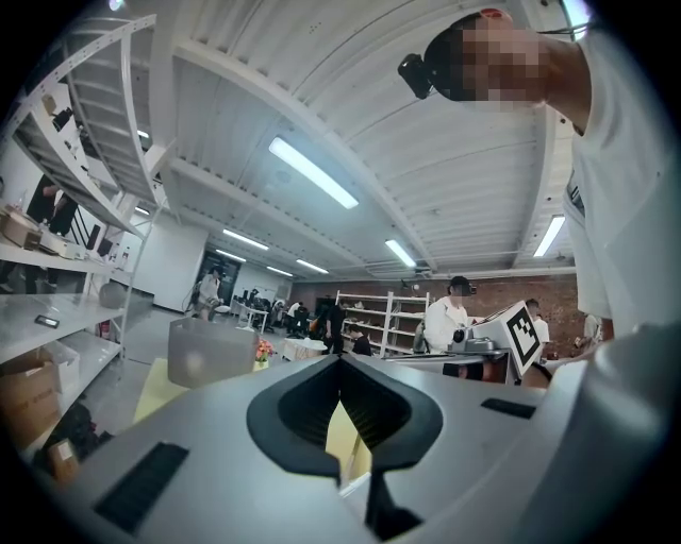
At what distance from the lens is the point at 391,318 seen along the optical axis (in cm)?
446.8

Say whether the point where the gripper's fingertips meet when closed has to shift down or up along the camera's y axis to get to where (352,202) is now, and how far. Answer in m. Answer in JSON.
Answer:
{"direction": "up", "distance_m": 1.000}

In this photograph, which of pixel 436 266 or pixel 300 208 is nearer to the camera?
pixel 300 208

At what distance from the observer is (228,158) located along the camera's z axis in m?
1.857

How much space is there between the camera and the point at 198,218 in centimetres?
355.2

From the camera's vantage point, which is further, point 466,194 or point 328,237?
point 328,237

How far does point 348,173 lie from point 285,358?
376.9cm

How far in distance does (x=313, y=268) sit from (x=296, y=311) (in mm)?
1662

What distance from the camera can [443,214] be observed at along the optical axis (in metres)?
2.254

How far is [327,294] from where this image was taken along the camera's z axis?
593.7cm

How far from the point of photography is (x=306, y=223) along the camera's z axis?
348.4 cm

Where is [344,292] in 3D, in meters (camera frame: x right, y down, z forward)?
(0.186, 0.629, 5.643)

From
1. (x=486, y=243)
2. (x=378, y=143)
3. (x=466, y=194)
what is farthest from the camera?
(x=486, y=243)

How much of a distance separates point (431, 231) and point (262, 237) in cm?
452.2

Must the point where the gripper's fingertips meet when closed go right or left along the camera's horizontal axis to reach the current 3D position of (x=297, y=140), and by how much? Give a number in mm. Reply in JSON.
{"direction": "left", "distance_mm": 506}

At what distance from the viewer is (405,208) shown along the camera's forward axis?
239.7 cm

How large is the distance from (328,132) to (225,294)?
19.199 ft

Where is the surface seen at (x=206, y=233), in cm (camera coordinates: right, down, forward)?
(-467.0, -148.7, 467.5)

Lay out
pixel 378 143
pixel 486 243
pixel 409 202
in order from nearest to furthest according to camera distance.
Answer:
pixel 378 143 < pixel 409 202 < pixel 486 243

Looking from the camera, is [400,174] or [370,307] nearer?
[400,174]

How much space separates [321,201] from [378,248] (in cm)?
195.0

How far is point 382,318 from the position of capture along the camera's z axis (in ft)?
15.148

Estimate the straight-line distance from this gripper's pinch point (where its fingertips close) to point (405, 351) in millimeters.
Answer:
4408

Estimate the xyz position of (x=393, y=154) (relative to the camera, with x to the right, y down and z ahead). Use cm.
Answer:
(62.3, -139.0, 154.7)

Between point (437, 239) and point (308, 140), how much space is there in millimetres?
2928

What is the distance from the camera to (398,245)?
2.849 meters

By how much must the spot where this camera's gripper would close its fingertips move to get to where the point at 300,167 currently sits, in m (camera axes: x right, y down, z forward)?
(-0.427, -1.236, 1.435)
